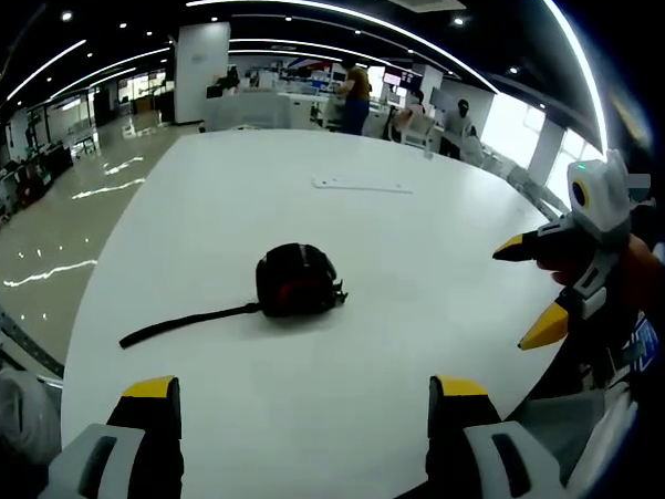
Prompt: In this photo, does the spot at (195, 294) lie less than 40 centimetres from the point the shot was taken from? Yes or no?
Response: Yes

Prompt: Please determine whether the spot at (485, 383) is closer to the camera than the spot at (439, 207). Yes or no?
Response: Yes

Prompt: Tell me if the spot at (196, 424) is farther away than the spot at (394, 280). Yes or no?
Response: No

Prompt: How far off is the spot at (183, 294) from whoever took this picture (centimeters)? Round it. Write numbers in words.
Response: Twenty-six centimetres

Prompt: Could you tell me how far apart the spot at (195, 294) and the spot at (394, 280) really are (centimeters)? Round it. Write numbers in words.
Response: Twenty-nine centimetres

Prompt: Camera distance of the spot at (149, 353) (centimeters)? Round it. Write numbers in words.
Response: Nineteen centimetres

